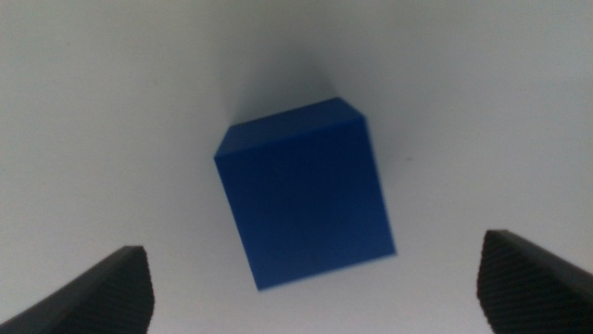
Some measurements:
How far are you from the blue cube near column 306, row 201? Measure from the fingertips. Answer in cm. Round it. 3 cm.
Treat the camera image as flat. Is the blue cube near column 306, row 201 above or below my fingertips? Above.
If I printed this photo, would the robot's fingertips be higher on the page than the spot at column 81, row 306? Yes.
